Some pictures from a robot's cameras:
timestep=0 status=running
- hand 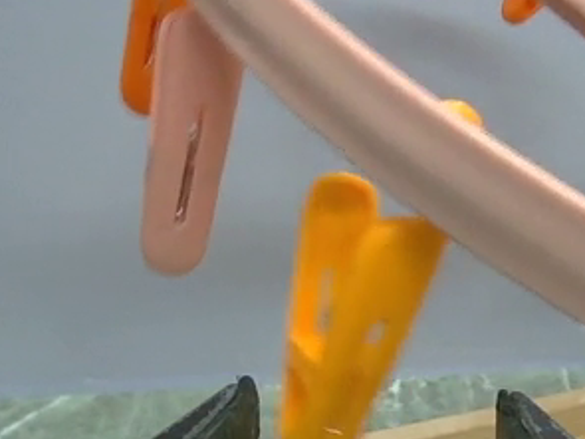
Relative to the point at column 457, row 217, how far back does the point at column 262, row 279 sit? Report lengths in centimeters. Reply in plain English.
I'd say 44.1 cm.
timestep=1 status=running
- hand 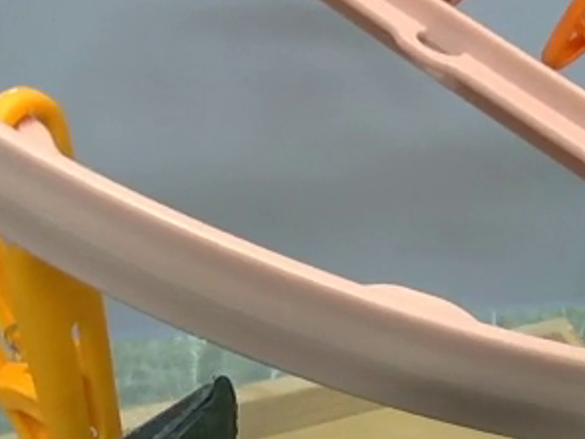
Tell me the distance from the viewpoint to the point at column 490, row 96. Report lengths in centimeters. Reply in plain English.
Somewhere near 16.5 cm.
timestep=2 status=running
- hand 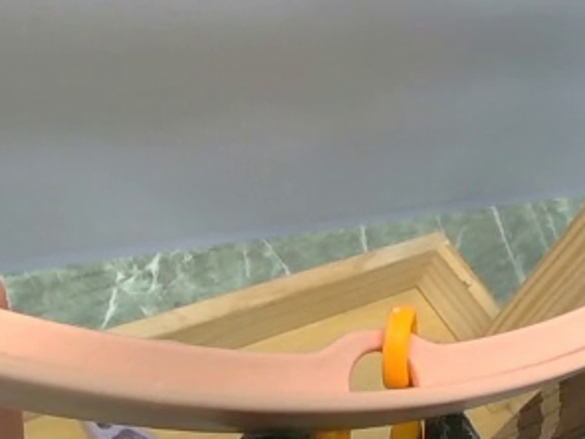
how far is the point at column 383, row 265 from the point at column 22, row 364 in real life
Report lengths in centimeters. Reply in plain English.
Just about 49.1 cm.
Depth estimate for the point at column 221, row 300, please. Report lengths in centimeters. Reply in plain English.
Approximately 51.6 cm.
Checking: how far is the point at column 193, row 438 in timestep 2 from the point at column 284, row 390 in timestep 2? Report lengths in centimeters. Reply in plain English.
40.6 cm
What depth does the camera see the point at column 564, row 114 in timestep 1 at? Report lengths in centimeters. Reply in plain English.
Roughly 16.0 cm.
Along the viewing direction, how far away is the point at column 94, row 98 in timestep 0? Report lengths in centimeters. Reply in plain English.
Estimated at 46.7 cm.
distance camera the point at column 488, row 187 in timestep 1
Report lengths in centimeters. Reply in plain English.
Roughly 63.2 cm from the viewpoint.
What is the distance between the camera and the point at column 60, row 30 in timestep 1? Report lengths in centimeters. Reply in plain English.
It's roughly 48.1 cm from the lens.
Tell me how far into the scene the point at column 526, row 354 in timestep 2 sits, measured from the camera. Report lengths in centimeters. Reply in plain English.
12.0 cm from the camera.
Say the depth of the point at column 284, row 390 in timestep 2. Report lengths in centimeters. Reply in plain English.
That's 10.5 cm.
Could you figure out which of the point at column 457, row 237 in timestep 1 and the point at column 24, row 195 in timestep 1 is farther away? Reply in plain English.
The point at column 457, row 237 in timestep 1 is further away.
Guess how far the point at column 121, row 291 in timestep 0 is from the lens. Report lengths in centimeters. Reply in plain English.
I'd say 54.8 cm.
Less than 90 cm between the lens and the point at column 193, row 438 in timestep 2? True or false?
true
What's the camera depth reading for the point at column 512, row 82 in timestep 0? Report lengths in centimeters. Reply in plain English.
Around 52.0 cm.
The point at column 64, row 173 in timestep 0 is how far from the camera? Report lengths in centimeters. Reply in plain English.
That's 49.0 cm.
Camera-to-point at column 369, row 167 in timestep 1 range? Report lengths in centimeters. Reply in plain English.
Estimated at 59.3 cm.
